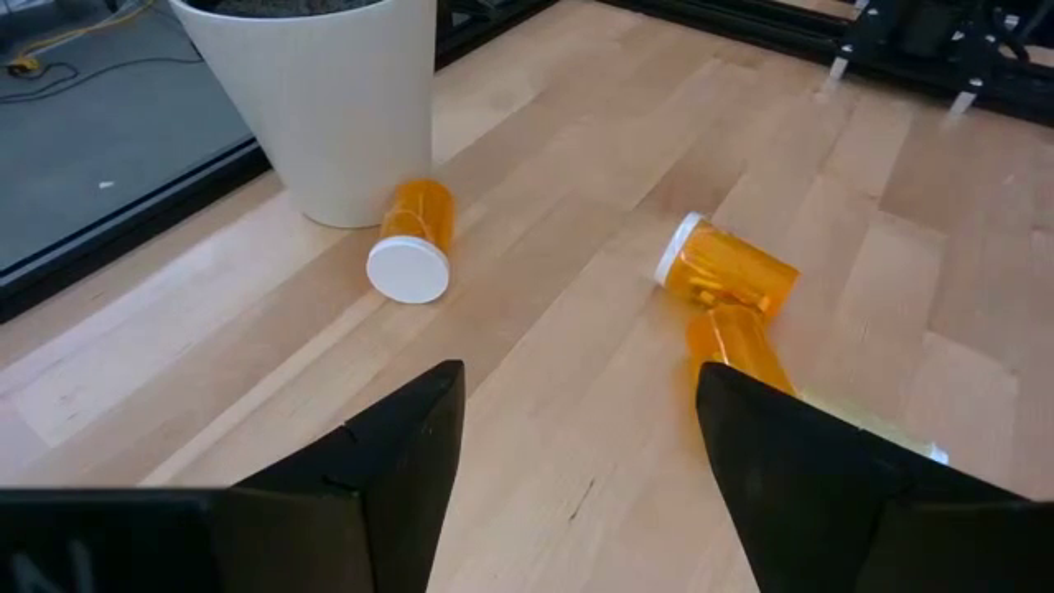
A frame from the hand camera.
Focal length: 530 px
- width of the white cap at (407, 266): 1.7 inches
- the orange bottle at (715, 270) real width: 1.6 inches
- max dimension of the orange bottle at (715, 270): 2.7 inches
- viewer distance to the white pot: 10.3 inches
- lens-to-orange bottle at (715, 270) distance: 11.6 inches
- measured depth of the white cap at (407, 266): 11.5 inches
